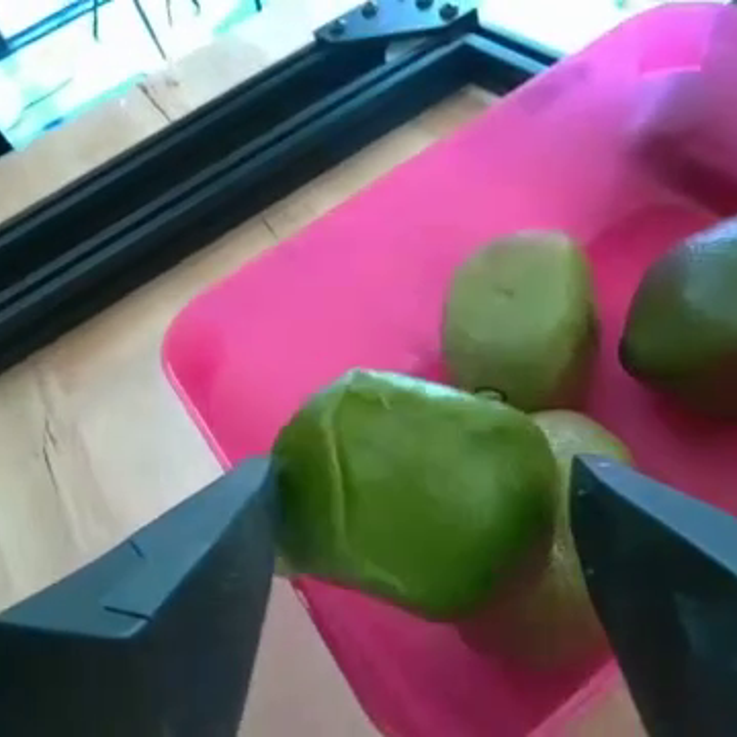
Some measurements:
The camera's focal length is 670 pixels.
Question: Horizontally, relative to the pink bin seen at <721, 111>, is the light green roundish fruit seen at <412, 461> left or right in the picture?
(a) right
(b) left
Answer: b

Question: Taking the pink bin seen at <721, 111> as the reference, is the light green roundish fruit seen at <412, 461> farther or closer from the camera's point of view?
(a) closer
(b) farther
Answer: a

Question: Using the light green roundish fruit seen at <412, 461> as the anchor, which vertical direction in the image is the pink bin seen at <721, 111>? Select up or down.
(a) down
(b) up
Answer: b

